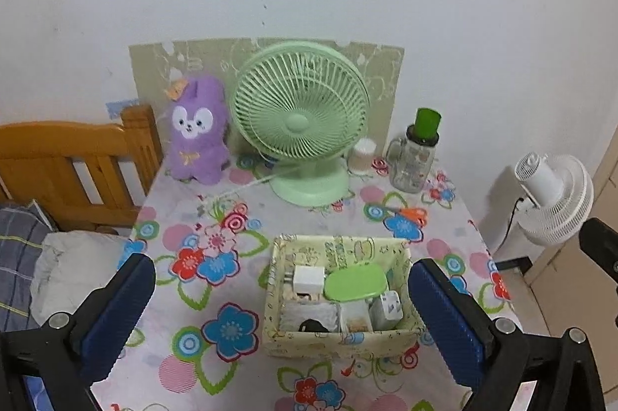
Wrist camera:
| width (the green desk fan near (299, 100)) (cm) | 21.3 |
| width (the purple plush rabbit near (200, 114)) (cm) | 11.3 |
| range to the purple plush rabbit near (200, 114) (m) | 0.600 |
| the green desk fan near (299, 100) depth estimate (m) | 0.426 |
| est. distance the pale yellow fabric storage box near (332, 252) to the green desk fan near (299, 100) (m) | 0.226 |
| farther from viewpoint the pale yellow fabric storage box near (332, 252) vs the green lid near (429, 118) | green lid |
